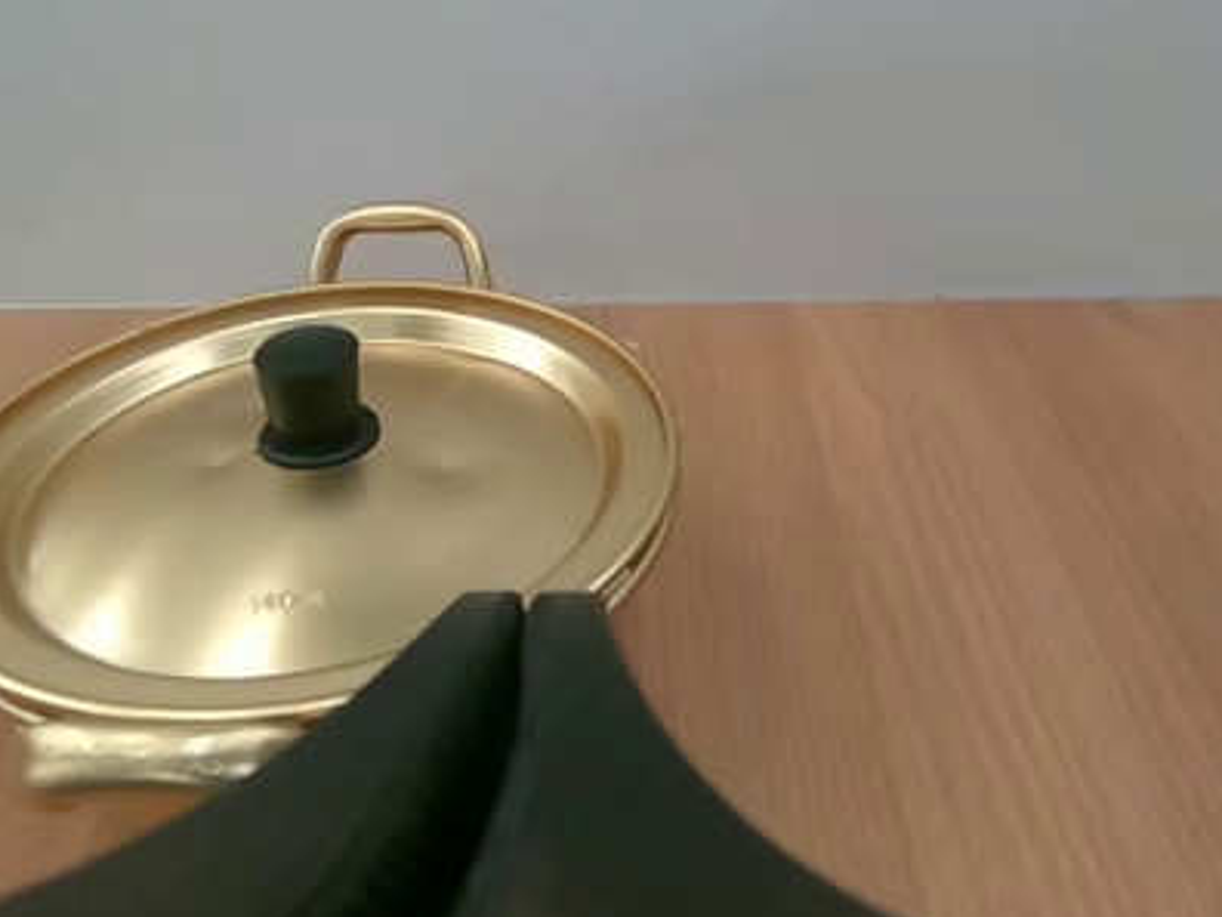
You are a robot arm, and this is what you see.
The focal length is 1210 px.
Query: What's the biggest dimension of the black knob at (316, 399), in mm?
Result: 32 mm.
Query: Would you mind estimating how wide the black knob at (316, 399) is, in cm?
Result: 2.0 cm.
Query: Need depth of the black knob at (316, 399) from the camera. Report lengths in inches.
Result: 10.2 in.
